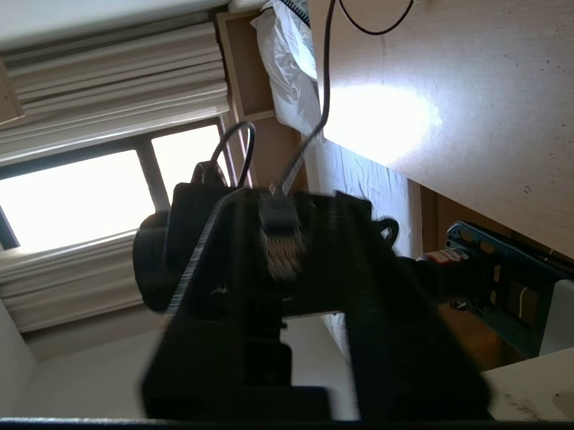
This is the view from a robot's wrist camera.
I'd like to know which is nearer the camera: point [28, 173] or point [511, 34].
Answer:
Point [511, 34].
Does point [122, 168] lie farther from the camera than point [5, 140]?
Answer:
Yes.
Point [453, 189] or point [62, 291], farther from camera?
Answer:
Point [62, 291].
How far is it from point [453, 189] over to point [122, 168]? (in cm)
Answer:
267 cm.
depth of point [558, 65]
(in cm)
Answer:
45 cm.
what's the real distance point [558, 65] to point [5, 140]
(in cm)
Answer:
296 cm.
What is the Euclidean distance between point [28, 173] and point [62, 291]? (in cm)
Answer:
94 cm.
